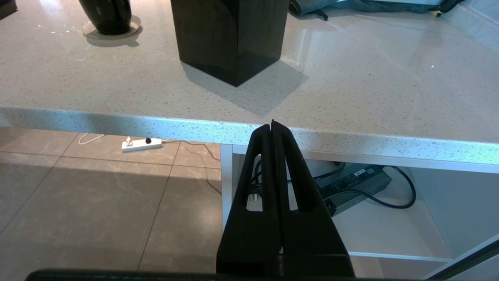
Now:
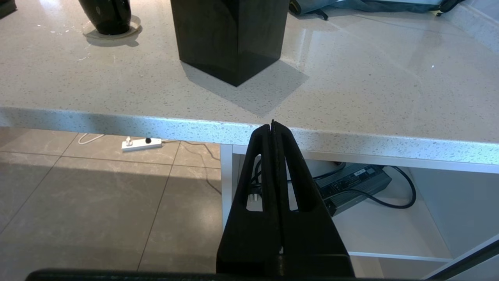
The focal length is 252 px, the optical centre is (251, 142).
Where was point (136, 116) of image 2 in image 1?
[136, 116]
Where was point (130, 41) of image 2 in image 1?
[130, 42]
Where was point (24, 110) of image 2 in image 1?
[25, 110]
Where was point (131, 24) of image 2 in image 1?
[131, 24]
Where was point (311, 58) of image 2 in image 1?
[311, 58]
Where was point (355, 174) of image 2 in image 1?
[355, 174]
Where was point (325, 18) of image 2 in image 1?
[325, 18]
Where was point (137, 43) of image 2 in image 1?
[137, 44]
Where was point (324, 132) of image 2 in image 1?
[323, 132]
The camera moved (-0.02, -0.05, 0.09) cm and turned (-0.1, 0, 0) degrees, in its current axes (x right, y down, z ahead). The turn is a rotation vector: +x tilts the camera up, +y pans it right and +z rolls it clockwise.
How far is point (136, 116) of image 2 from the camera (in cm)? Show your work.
In image 1: (136, 116)
Lens distortion: small
Without the rotation = (136, 116) rotated by (0.1, 0, 0) degrees = (136, 116)
Parallax in x = 136 − 136 = 0 px, too small to triangulate
Depth ≈ 33.0 cm
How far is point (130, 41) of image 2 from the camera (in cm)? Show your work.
In image 1: (130, 42)
Lens distortion: small
Without the rotation = (130, 42) rotated by (0.1, 0, 0) degrees = (130, 41)
Parallax in x = 130 − 130 = 0 px, too small to triangulate
Depth ≈ 48.0 cm
